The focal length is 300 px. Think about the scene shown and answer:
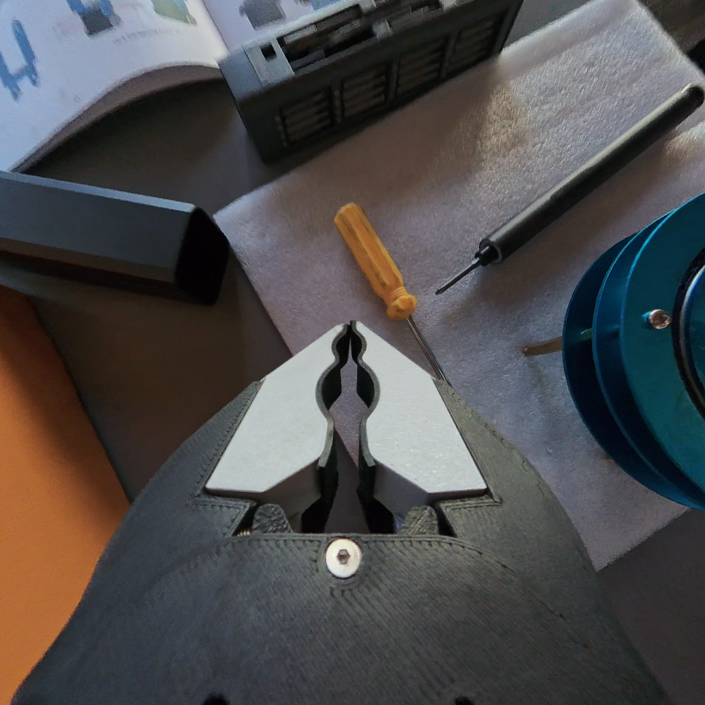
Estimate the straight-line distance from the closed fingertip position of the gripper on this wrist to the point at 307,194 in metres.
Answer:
0.094

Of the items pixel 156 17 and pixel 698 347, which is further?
pixel 156 17

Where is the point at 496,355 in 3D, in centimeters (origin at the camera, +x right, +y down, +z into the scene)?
(8.3, 0.2, 16.9)

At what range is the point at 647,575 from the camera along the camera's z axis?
0.507ft

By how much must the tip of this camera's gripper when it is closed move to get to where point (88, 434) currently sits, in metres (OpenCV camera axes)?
(-0.146, 0.060, 0.011)

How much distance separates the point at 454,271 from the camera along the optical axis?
6.94 inches

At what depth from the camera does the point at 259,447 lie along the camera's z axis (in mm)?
74

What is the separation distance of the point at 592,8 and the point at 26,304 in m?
0.408

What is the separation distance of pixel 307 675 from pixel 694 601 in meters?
0.232

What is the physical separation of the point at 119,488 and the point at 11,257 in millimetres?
134

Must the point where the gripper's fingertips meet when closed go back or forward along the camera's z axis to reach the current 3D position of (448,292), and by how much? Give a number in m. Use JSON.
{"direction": "forward", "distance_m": 0.022}

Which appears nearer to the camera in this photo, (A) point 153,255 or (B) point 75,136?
(A) point 153,255

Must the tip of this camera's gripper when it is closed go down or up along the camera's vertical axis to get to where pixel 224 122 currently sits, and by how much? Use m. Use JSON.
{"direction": "up", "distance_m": 0.136}

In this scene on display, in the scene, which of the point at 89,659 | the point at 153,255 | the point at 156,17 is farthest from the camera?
the point at 156,17

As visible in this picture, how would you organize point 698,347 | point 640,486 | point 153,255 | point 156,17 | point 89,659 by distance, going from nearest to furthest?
1. point 89,659
2. point 698,347
3. point 153,255
4. point 640,486
5. point 156,17

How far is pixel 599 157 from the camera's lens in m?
0.169

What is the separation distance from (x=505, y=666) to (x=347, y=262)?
171 millimetres

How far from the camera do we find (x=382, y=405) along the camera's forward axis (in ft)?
0.283

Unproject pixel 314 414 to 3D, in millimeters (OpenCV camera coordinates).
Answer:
(-11, 17, 84)

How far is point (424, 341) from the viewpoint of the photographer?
17.1 centimetres

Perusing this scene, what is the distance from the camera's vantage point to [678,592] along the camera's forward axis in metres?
0.153

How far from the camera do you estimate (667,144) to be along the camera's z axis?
183 mm

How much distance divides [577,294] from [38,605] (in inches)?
9.31

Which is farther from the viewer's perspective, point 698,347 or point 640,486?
point 640,486

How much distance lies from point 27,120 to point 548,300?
13.25 inches

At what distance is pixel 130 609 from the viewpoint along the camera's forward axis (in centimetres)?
4.5

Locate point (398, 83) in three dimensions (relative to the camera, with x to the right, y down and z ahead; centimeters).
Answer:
(2.8, -16.1, 17.7)
